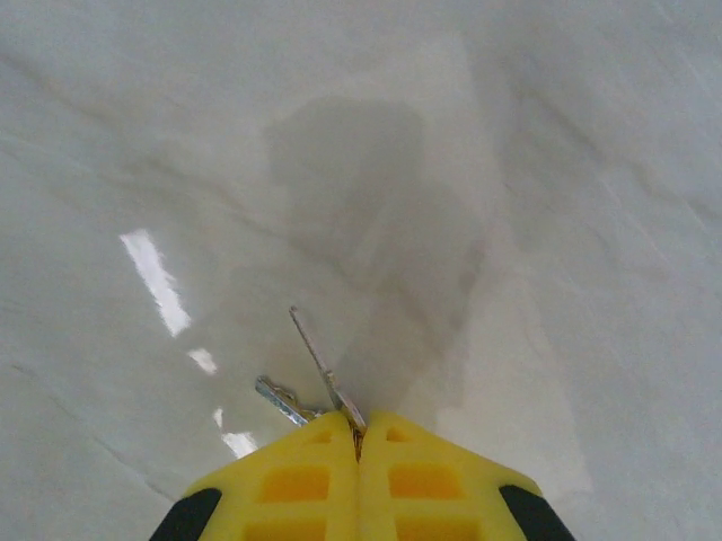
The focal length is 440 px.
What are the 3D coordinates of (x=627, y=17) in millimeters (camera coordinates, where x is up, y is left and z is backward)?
(46, -50, -80)

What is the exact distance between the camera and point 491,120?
3.27 inches

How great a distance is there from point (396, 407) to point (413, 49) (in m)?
0.072

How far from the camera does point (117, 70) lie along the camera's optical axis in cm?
8.0

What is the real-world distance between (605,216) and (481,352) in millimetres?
37

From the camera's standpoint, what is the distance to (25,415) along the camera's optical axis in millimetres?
95

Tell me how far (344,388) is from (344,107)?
57 millimetres

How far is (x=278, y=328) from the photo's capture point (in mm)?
92

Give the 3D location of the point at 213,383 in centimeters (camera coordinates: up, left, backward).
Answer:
(-2.4, 3.0, -9.5)

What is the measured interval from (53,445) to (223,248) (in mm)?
60

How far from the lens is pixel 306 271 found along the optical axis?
0.293 feet

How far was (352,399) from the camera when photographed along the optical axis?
96 millimetres

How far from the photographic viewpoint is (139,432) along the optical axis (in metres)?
0.097

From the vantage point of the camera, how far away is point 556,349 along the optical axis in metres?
0.095

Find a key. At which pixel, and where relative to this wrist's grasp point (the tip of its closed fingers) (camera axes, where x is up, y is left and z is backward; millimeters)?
(323, 363), offset (16, 7, -1)
